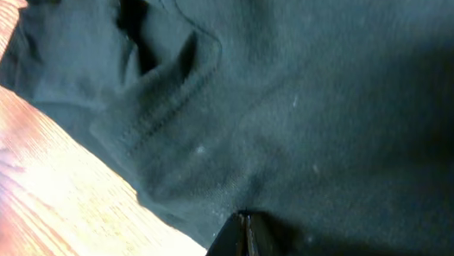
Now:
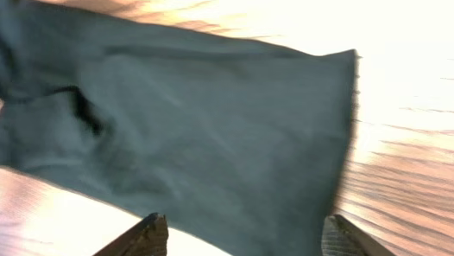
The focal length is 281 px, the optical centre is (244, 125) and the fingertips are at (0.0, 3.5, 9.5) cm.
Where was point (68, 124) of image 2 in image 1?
[105, 39]
